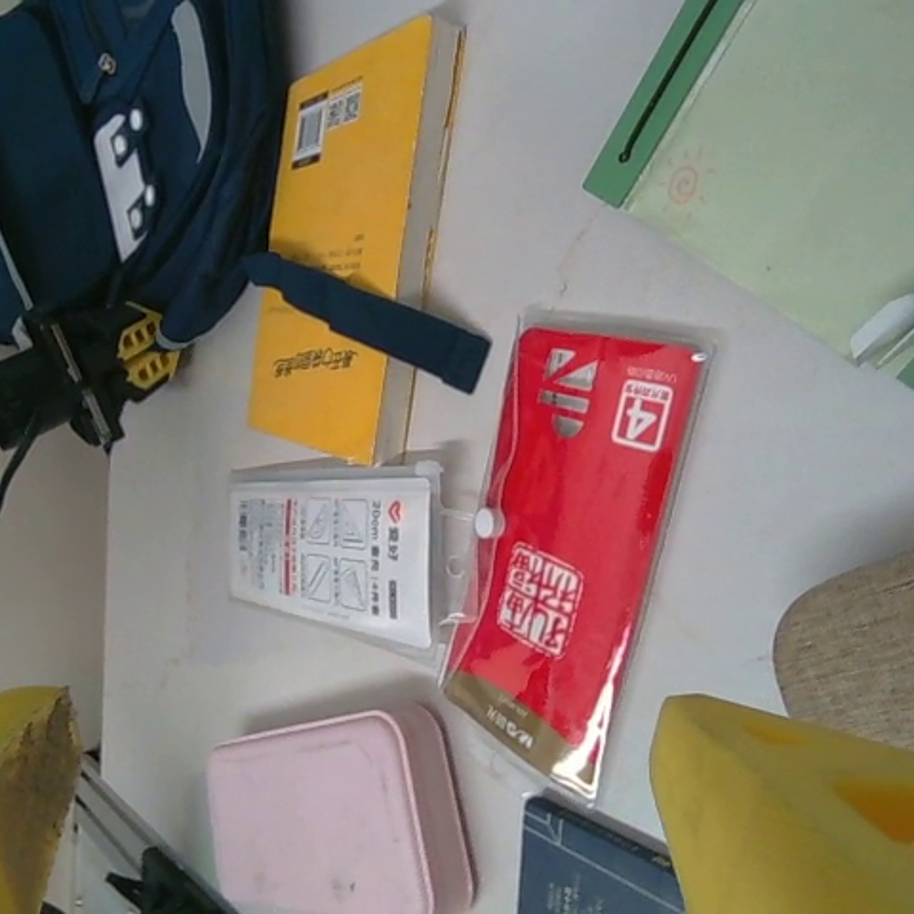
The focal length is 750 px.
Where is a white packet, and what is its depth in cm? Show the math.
Location: (332, 553)
Opposite edges: (336, 465), (336, 625)
Span in pixels = 625 - 465 = 160 px
Real span: about 8.3 cm
Distance = focal length * real span / span in pixels = 750 * 8.3 / 160 = 38.9 cm
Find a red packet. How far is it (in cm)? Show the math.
Location: (579, 534)
Opposite edges: (508, 747), (617, 333)
Span in pixels = sqrt((617 - 508)^2 + (747 - 333)^2) = 428 px
Real span: about 16.3 cm
Distance = focal length * real span / span in pixels = 750 * 16.3 / 428 = 28.6 cm
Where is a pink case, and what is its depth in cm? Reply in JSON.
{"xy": [332, 819], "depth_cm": 35.5}
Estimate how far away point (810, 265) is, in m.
0.20
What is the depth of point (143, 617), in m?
0.65
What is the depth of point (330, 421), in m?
0.39
